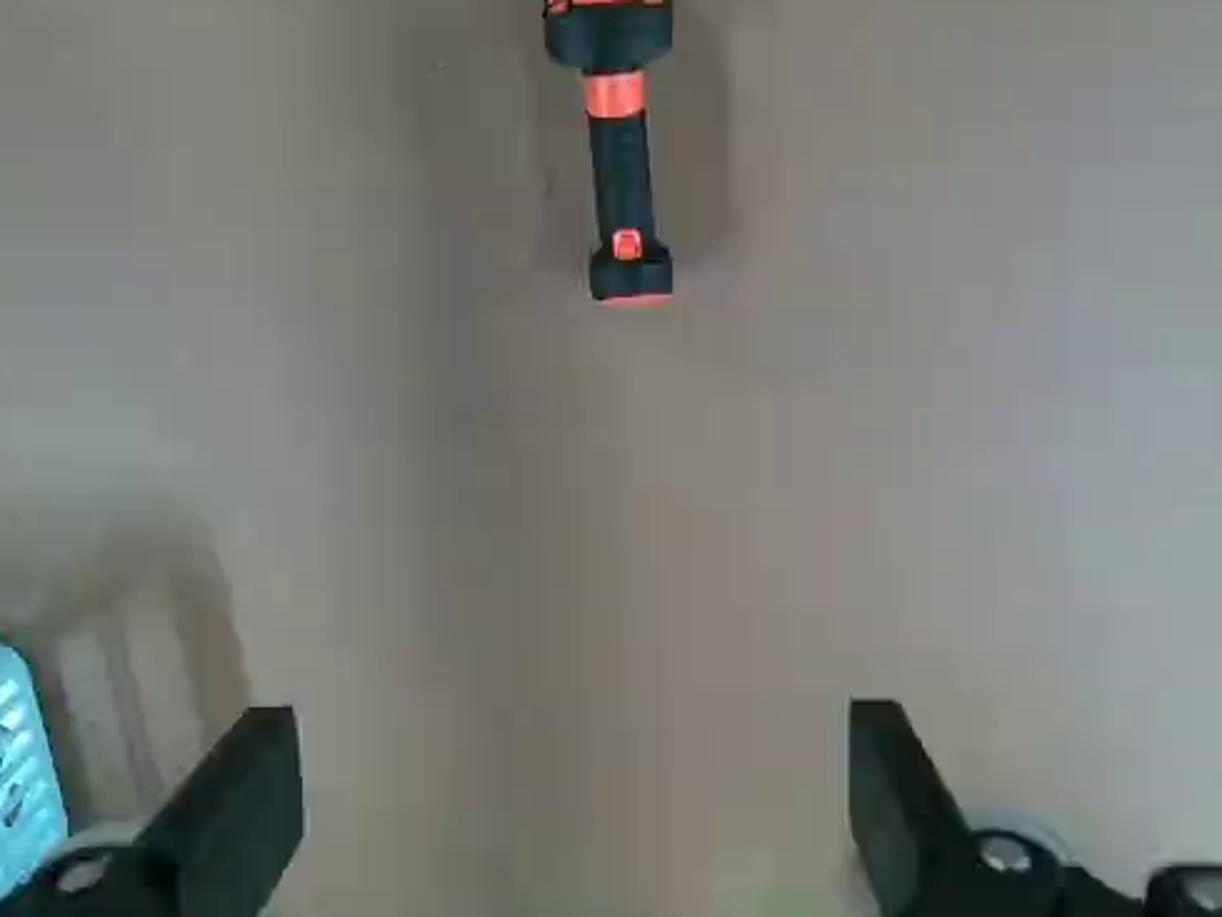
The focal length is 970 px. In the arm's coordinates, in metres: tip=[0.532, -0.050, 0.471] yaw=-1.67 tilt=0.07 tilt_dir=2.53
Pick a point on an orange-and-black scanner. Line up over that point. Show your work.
Orange-and-black scanner: at (608, 11)
Going straight down, the gripper lands at: (649, 330)
Gap right in the picture ~ -0.019 m
Gap up in the picture ~ 0.176 m
Picture right, in the arm's axes = (cos(yaw), sin(yaw)) = (cos(-1.67), sin(-1.67)) = (-0.099, -0.995)
Picture up, in the arm's axes = (-sin(yaw), cos(yaw)) = (0.995, -0.099)
Move = gap right * picture right + gap up * picture up = -0.019 * (-0.099, -0.995) + 0.176 * (0.995, -0.099) = (0.177, 0.001) m
Target = tip + move = (0.532, -0.050) + (0.177, 0.001) = (0.709, -0.049) m
Length of the move = sqrt(0.177**2 + 0.001**2) = 0.177 m
Lined up to begin with (within 0.02 m)? 0.177 >= 0.02, so no
